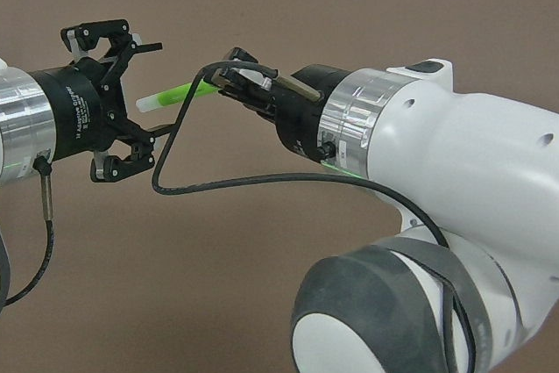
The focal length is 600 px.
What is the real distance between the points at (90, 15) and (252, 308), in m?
0.49
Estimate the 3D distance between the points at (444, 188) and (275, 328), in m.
0.56
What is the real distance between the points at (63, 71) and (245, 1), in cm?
46.5
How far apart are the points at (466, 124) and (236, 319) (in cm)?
58.4
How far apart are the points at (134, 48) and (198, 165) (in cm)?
33.8
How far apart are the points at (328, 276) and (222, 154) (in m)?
0.55
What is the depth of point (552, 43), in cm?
89.8
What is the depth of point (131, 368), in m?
0.83
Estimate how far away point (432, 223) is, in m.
0.37
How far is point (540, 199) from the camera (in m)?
0.31
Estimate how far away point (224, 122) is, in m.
0.88
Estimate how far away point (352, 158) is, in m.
0.41
